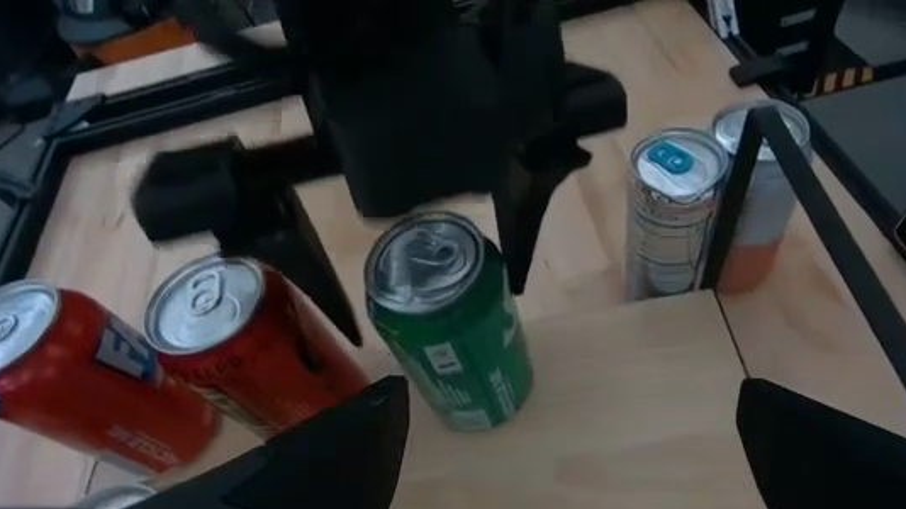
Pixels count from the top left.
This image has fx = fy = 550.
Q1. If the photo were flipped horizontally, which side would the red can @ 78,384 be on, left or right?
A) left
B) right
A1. B

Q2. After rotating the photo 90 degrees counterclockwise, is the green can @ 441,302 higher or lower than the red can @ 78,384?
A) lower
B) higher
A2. B

